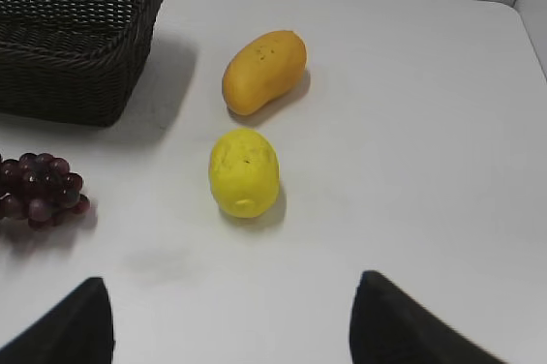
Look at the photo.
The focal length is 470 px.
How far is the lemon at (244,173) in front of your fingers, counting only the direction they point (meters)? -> 0.249 metres
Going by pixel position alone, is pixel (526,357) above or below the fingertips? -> below
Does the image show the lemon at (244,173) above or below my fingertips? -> above
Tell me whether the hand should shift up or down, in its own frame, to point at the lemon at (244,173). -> down
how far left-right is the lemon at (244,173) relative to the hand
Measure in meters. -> 0.012 metres right
